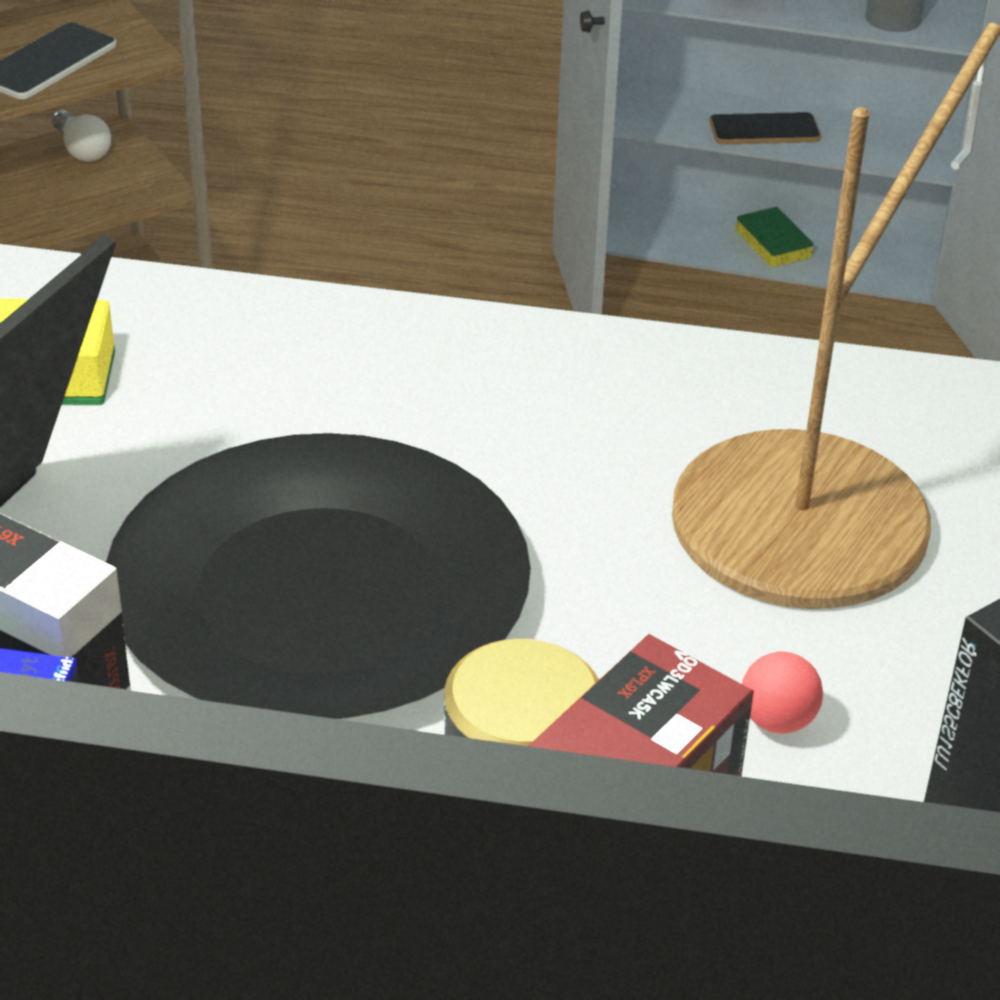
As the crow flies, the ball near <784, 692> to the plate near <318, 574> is 0.28 m.
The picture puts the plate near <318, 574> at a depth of 1.20 m.
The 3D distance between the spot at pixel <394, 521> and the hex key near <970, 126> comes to 0.41 m.
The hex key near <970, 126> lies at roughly 1.25 m from the camera.
